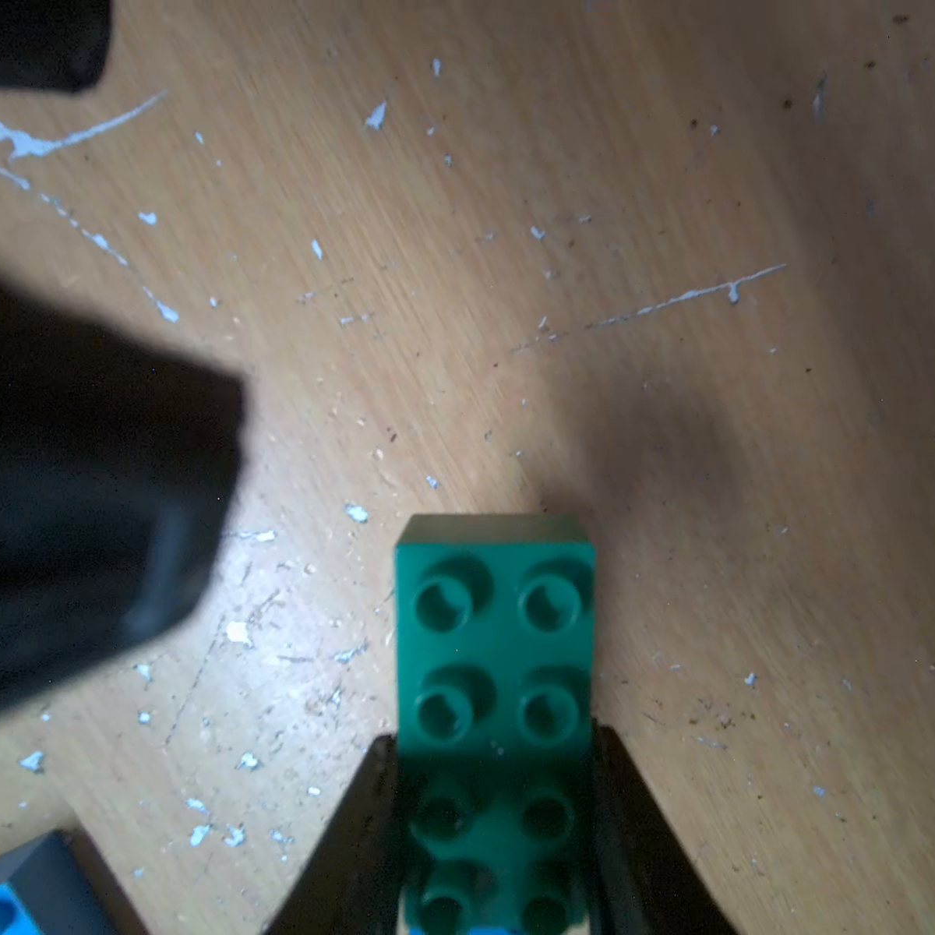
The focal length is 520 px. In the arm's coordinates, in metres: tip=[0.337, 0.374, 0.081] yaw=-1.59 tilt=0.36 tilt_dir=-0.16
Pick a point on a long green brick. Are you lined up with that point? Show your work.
Long green brick: at (495, 640)
Going straight down, the gripper lands at: (475, 763)
Gap right in the picture ~ 0.002 m
Gap up in the picture ~ 0.028 m
Picture right, in the arm's axes = (cos(yaw), sin(yaw)) = (cos(-1.59), sin(-1.59)) = (-0.019, -1.000)
Picture up, in the arm's axes = (-sin(yaw), cos(yaw)) = (1.000, -0.019)
Move = gap right * picture right + gap up * picture up = 0.002 * (-0.019, -1.000) + 0.028 * (1.000, -0.019) = (0.028, -0.003) m
New position = tip + move = (0.337, 0.374) + (0.028, -0.003) = (0.365, 0.371) m
Distance to move = sqrt(0.028**2 + (-0.003)**2) = 0.028 m
Lined up (within 0.02 m)? 0.028 >= 0.02, so no
